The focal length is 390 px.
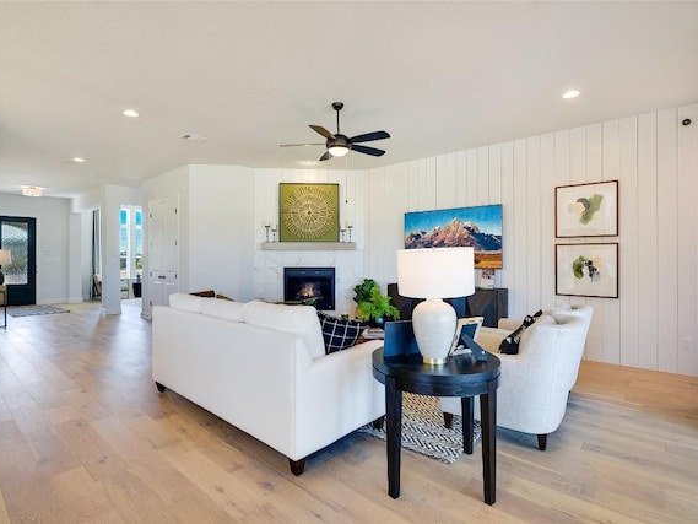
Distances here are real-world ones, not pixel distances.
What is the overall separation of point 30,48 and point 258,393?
2.92 m

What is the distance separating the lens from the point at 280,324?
2.31 meters

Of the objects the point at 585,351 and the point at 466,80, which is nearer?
the point at 466,80

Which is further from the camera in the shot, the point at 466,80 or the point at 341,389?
the point at 466,80

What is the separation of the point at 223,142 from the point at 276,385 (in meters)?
3.89

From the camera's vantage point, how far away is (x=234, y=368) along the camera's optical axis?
246 cm

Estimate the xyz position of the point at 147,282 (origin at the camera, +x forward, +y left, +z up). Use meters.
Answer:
(7.44, 3.82, -0.40)

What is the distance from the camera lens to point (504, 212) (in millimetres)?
5060

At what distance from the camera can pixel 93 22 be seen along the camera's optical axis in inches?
97.9

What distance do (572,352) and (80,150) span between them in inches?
251

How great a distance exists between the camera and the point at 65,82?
3.34 m

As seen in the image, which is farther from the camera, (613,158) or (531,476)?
(613,158)

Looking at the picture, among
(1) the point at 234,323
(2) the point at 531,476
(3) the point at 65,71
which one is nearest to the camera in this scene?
(2) the point at 531,476

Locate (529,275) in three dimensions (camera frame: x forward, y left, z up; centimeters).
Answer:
(486, -227, -17)

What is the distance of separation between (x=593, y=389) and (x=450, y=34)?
3177 mm

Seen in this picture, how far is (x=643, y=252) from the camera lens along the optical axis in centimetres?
407

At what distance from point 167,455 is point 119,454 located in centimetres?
29

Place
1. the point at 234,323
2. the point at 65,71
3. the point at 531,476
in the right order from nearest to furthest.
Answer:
the point at 531,476
the point at 234,323
the point at 65,71

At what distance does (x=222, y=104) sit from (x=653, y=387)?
190 inches

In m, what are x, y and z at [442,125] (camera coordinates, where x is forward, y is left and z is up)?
(4.40, -1.06, 1.54)

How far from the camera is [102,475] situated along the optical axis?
213cm

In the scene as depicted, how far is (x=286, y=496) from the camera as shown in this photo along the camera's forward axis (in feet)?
6.39

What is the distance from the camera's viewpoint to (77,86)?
134 inches
